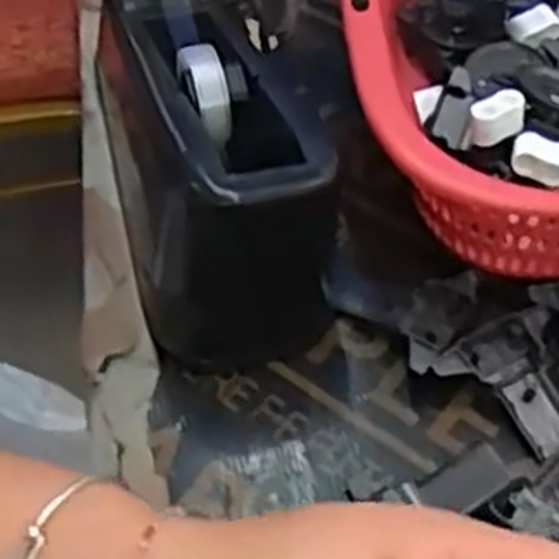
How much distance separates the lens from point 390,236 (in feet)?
1.718

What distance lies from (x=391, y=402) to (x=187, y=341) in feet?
0.306

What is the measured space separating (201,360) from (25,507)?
7.22 inches

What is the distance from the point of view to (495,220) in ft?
1.532

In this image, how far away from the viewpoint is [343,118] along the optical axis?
1.848ft

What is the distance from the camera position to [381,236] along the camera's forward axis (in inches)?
20.64

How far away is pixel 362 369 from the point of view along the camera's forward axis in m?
0.494

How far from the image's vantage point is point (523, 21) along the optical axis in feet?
1.830

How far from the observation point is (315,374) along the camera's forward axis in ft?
1.640

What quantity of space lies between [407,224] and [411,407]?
0.094m

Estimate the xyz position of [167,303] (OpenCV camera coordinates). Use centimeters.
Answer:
(-5.1, 1.1, 50.6)

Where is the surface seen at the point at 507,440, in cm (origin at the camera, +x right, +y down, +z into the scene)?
(9.5, 6.7, 46.9)

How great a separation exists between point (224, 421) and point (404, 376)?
8.0 cm

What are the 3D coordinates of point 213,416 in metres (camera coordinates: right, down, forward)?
(-0.028, 0.058, 0.481)

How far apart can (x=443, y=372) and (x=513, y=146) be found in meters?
0.103

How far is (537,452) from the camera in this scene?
46.6 cm

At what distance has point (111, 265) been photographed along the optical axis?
51.0 centimetres
